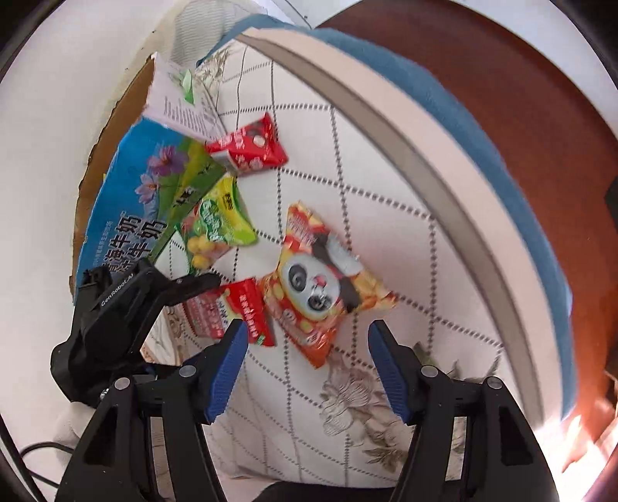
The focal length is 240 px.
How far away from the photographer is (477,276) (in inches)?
5.29

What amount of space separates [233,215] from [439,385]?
20.9cm

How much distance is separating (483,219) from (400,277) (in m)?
0.076

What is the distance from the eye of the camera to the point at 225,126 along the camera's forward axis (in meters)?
0.236

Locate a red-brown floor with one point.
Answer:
(522,77)

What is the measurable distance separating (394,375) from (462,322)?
102mm

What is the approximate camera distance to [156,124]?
0.138 meters

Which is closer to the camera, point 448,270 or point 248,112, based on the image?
point 448,270

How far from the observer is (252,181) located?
0.711 feet

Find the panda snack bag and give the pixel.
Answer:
(325, 282)

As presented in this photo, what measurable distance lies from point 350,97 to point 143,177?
19.7cm

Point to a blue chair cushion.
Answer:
(502, 174)

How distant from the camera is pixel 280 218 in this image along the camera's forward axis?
0.669ft

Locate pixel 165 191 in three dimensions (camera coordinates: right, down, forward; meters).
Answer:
(-0.141, -0.070, 0.204)

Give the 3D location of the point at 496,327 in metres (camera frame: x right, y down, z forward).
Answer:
(0.142, 0.050, 0.128)

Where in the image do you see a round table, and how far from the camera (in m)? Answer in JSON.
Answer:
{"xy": [393, 251], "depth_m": 0.161}

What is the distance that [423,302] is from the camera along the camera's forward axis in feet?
0.504

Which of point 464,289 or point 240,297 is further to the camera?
point 240,297

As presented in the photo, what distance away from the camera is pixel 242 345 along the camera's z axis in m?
0.104

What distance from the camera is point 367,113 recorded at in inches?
6.18
